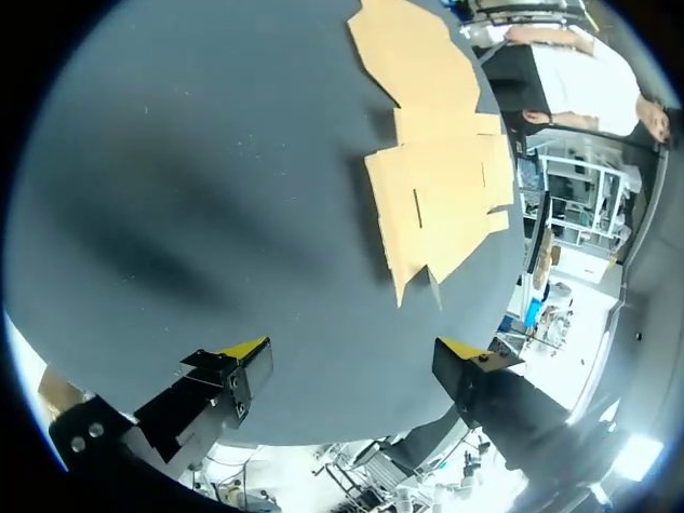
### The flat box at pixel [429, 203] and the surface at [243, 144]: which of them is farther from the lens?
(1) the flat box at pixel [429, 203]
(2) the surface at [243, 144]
(1) the flat box at pixel [429, 203]

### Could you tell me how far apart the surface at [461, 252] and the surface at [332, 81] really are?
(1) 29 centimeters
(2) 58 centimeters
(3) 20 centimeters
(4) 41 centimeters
(1) 29 centimeters

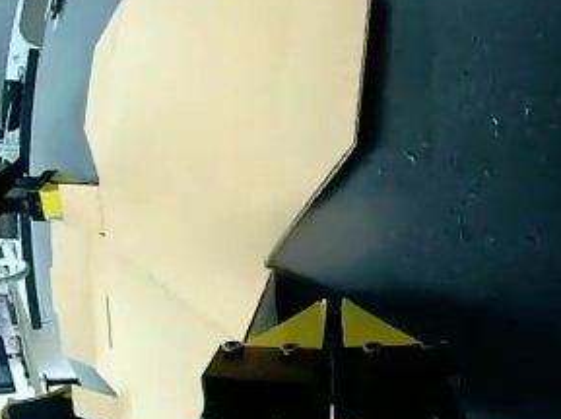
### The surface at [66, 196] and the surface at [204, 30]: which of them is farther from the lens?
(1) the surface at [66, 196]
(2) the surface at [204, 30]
(1) the surface at [66, 196]

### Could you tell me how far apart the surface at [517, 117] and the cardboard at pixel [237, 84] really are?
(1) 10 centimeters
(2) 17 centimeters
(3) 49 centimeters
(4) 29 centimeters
(1) 10 centimeters

